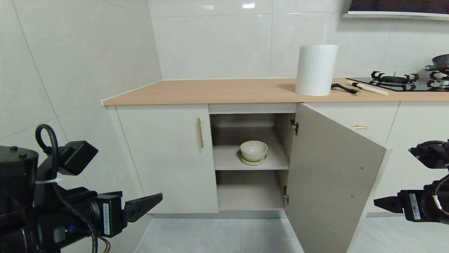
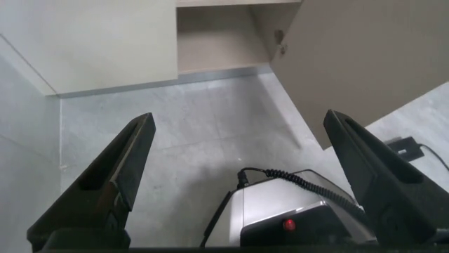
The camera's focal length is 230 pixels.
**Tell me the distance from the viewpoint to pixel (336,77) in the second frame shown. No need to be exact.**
About 0.63 metres

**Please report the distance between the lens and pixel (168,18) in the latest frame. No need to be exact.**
About 0.57 metres

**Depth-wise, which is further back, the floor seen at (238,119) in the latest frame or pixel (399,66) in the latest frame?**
The floor seen at (238,119) in the latest frame

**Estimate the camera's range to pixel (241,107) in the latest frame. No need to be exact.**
About 0.96 metres

